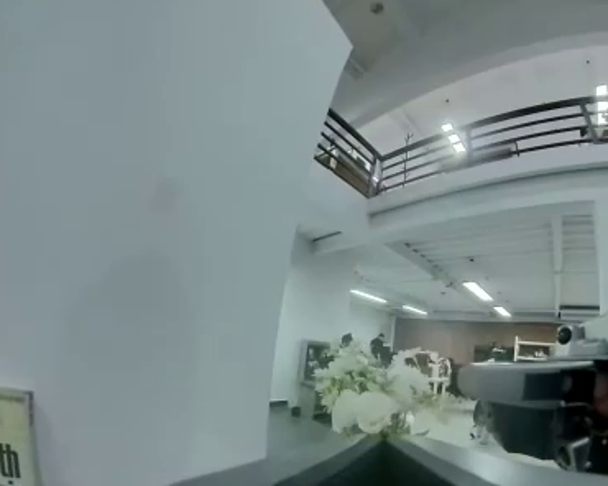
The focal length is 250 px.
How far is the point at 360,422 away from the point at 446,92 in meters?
4.703

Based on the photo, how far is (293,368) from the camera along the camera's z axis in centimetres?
343.3

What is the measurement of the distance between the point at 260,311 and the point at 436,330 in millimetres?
6208

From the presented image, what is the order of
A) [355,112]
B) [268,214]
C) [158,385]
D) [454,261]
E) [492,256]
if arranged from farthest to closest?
1. [355,112]
2. [454,261]
3. [492,256]
4. [268,214]
5. [158,385]

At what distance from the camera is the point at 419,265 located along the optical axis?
360.3 centimetres

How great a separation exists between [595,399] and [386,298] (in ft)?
17.442

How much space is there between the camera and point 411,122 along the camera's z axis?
400.0 centimetres

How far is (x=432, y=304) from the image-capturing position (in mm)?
5253

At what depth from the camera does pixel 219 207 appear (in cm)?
45.3

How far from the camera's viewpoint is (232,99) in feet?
1.639

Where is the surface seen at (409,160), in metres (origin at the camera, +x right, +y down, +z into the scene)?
(1.371, -1.198, 3.217)

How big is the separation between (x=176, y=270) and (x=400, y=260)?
3.825 meters

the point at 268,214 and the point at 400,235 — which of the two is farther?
the point at 400,235

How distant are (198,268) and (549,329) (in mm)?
6683

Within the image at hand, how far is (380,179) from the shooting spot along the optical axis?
11.448ft

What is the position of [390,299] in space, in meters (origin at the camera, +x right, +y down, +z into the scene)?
(1.850, 1.200, 5.041)

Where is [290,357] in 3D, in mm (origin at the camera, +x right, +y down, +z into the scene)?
(-270, 1663, 3465)

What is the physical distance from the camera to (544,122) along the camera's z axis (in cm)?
189.4

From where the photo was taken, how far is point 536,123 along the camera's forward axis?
1.975 meters

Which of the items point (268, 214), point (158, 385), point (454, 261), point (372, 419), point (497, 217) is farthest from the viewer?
point (454, 261)

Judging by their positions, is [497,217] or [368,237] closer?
[497,217]

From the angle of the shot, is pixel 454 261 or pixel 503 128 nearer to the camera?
pixel 503 128

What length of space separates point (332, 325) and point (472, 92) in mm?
4493
